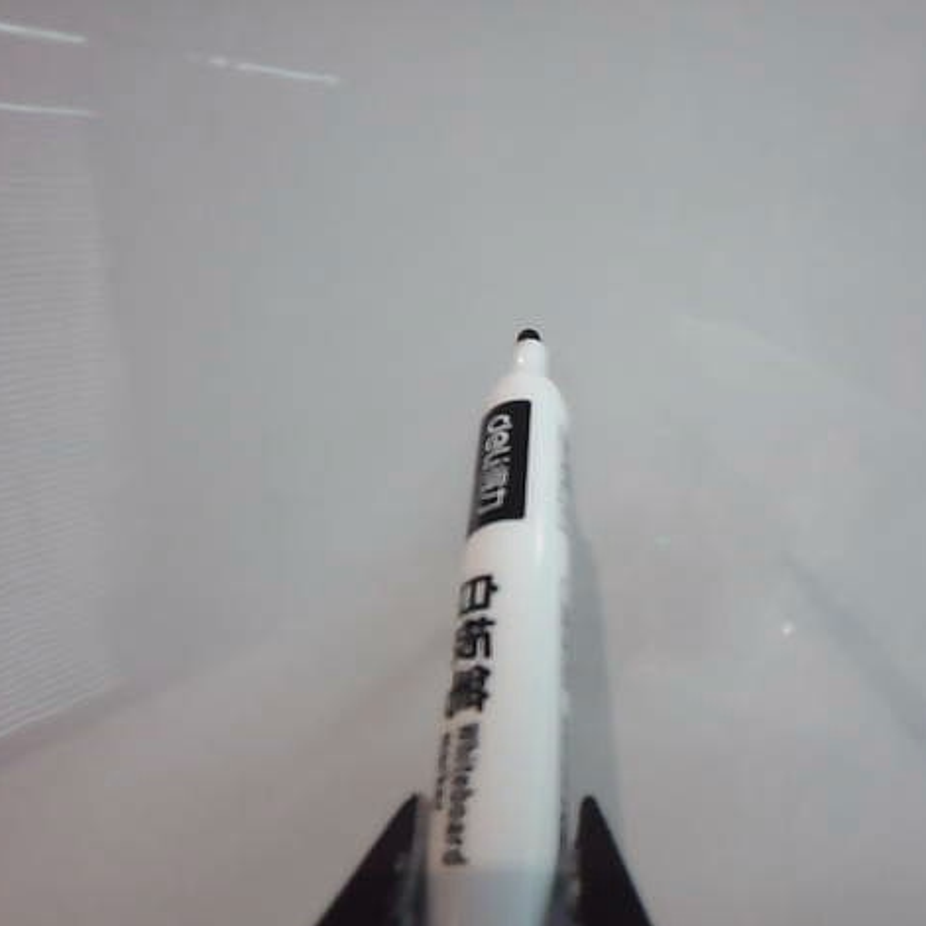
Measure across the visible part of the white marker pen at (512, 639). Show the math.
Physical size: about 1.4 cm
Opposite edges: (454, 637), (564, 642)
Size in pixels = sqrt((564 - 454)^2 + (642 - 637)^2) = 110 px
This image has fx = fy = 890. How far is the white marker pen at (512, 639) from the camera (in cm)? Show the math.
Depth = focal length * physical size / size in pixels = 890 * 1.4 / 110 = 11.3 cm
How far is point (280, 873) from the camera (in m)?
0.30
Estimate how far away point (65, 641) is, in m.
0.33
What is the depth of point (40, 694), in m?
0.35
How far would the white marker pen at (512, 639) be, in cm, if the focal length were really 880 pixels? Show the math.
Depth = focal length * physical size / size in pixels = 880 * 1.4 / 110 = 11.2 cm
